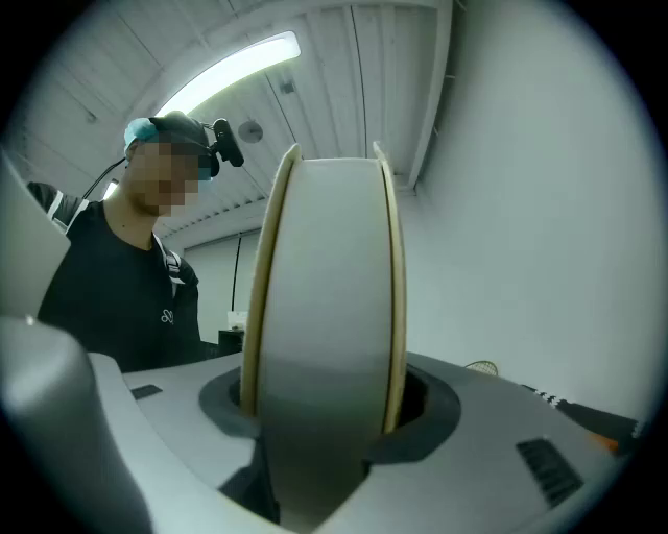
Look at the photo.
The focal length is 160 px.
The white page block at 324,335 vs point 407,175: is the first one nearer the camera? -> Yep.
From the camera's viewpoint, is point 475,215 closer in than point 200,292? -> Yep.
What distance is there between the white page block at 324,335 and point 200,292? -> Straight line: 10.4 feet.
depth from camera for point 243,252 -> The camera is 7.6 feet from point 243,252.
How far away does point 231,224 sit from the point where this was shot? -> Point 231,224 sits about 7.2 feet away.
Give me the range from the camera to point 350,172. -> Looks like 0.3 feet.
How long would a straight line from point 269,265 to point 231,224 be? -> Around 8.9 feet, point to point.
